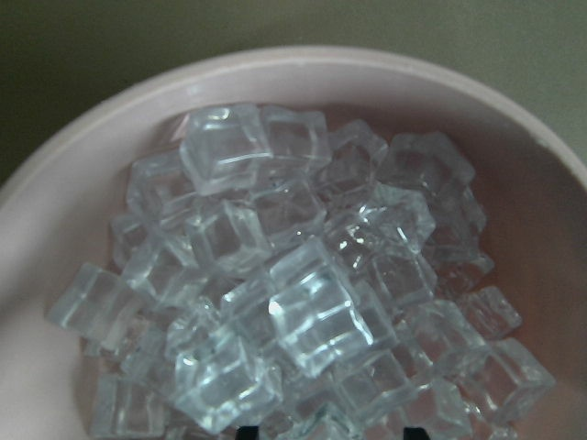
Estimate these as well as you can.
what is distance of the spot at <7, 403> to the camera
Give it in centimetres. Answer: 14 cm
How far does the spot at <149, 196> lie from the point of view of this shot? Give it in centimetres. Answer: 14 cm
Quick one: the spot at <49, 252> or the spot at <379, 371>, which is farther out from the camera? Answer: the spot at <379, 371>
